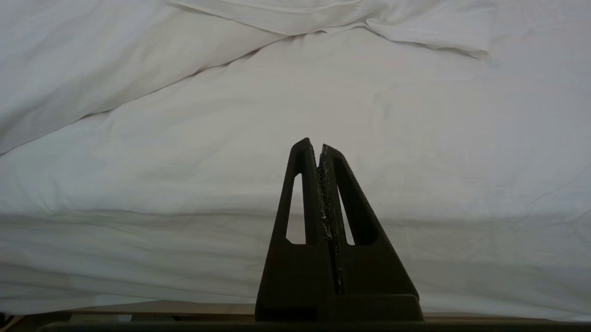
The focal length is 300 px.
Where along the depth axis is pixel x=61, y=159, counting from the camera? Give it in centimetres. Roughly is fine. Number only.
27
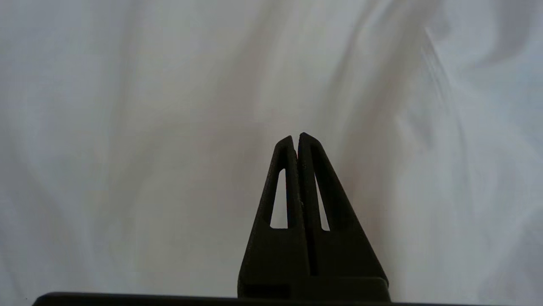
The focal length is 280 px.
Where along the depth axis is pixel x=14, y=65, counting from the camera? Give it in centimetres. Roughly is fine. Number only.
15
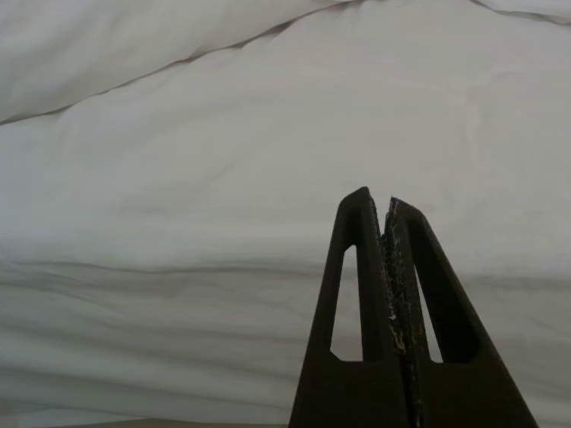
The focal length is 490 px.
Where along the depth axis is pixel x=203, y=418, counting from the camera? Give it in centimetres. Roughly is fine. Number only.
43
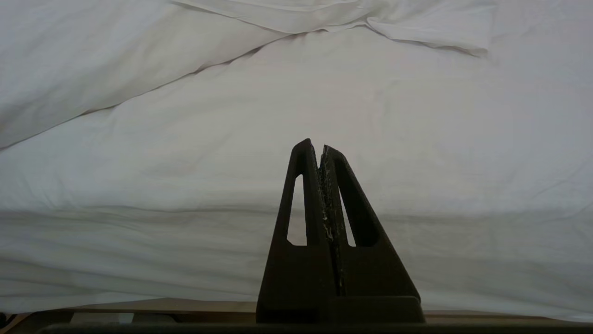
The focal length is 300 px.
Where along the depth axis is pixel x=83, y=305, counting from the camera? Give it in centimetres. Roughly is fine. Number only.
43
